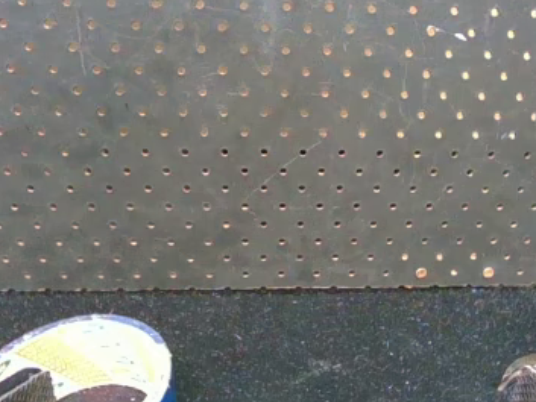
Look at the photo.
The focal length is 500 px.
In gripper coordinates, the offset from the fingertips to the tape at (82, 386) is 12 cm to the left, 14 cm down and 13 cm forward.
